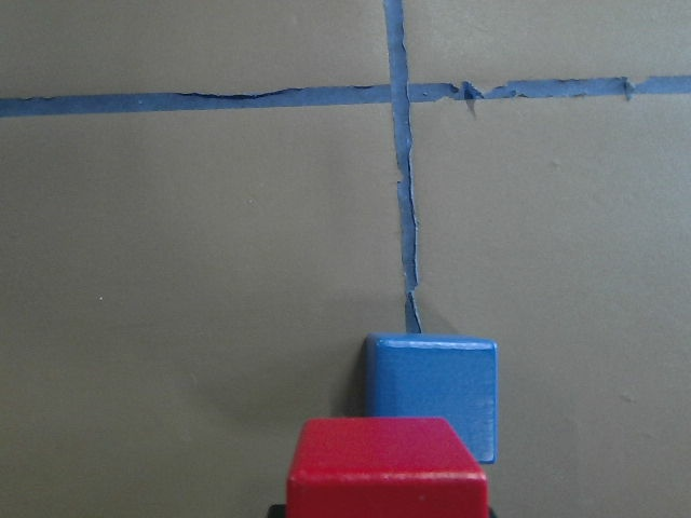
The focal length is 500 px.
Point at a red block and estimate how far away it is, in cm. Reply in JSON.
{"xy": [361, 466], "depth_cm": 13.7}
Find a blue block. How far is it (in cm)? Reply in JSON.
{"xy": [421, 375], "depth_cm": 20.3}
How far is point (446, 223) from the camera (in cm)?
26.3
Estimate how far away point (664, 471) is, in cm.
25.5
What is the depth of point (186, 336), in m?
0.251
